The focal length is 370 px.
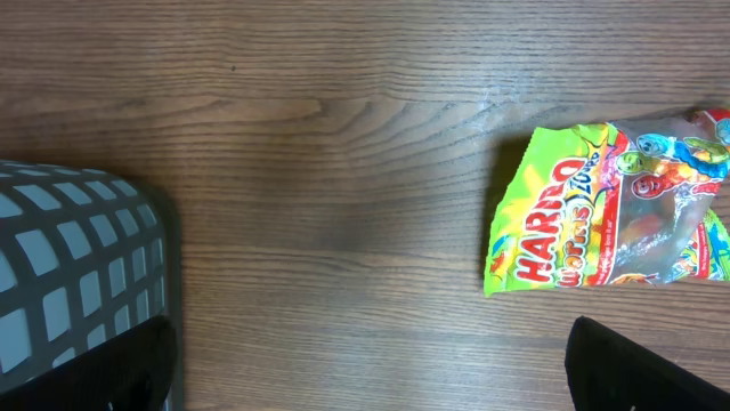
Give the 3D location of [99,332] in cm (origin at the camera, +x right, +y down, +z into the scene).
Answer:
(-15.2, 7.2, 20.9)

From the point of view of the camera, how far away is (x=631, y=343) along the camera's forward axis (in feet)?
0.25

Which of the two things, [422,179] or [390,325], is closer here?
[422,179]

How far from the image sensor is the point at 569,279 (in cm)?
27.6

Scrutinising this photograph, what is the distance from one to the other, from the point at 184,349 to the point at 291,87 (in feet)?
0.85

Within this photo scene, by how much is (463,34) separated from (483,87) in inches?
1.59

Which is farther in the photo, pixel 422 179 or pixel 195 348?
pixel 195 348

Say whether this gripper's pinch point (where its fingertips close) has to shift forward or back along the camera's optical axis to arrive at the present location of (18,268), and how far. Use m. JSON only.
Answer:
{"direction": "forward", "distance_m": 0.064}

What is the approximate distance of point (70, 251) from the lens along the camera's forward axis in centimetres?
18.8

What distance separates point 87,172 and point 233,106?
0.366ft

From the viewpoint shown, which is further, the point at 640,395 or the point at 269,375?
the point at 269,375

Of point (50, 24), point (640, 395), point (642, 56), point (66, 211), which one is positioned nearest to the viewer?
point (640, 395)

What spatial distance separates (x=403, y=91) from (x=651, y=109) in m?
0.18

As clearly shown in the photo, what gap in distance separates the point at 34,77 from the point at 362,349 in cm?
36.0

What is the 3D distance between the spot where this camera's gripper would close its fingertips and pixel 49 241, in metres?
0.17

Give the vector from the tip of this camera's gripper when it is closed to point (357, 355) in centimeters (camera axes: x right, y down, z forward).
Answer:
(-0.7, 10.0, 23.6)

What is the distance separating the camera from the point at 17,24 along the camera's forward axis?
11.71 inches

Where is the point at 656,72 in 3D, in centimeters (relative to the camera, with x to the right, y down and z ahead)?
(20.8, -9.6, 26.3)

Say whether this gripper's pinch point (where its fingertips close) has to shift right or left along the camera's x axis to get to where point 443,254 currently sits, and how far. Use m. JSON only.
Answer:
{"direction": "right", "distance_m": 0.064}

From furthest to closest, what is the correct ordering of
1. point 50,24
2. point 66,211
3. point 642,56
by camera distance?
point 50,24 > point 642,56 > point 66,211

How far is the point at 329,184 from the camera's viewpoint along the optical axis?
301 mm

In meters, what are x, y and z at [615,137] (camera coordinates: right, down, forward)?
(0.171, -0.047, 0.252)

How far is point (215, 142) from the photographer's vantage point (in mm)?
303

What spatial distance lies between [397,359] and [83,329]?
23.4cm

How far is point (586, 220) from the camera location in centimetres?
26.6

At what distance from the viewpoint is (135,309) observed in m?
0.24

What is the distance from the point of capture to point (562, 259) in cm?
27.3
